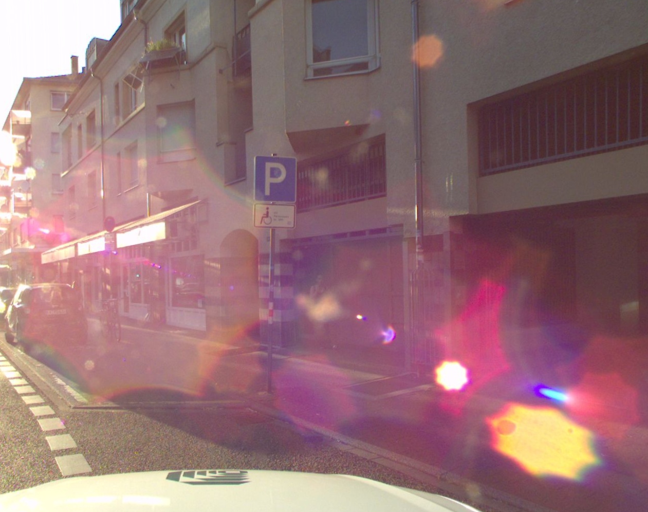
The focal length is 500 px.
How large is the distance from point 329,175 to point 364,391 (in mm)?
5983

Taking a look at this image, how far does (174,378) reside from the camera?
7.73m

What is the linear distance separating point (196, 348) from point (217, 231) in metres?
3.34

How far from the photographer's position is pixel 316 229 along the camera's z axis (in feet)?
33.3

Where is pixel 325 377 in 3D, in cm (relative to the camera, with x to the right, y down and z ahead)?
(-4, 183, 775)

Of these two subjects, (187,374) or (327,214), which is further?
(327,214)

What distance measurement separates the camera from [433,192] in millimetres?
8015

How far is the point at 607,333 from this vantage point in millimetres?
11096

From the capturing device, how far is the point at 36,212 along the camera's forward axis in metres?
32.8

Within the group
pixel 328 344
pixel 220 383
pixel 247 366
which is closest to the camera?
pixel 220 383

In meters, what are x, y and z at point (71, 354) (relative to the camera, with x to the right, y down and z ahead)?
(-5.42, 2.10, 9.76)

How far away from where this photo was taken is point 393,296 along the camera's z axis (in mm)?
10433

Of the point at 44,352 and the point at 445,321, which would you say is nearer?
the point at 445,321

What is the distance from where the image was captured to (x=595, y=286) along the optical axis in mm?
11160

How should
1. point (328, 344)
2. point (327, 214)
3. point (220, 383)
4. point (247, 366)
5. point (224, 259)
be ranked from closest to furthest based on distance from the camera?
point (220, 383), point (247, 366), point (327, 214), point (328, 344), point (224, 259)

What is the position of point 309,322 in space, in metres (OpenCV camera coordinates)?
(-0.53, 1.92, 14.84)

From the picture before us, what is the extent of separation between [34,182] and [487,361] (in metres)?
34.6

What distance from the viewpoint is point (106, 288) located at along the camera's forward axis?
19.4 metres

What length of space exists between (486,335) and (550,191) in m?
2.55

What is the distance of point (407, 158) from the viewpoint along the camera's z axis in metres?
8.36

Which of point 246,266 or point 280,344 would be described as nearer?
point 280,344

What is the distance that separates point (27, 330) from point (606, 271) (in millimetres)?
12127

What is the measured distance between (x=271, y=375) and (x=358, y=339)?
3.51 metres
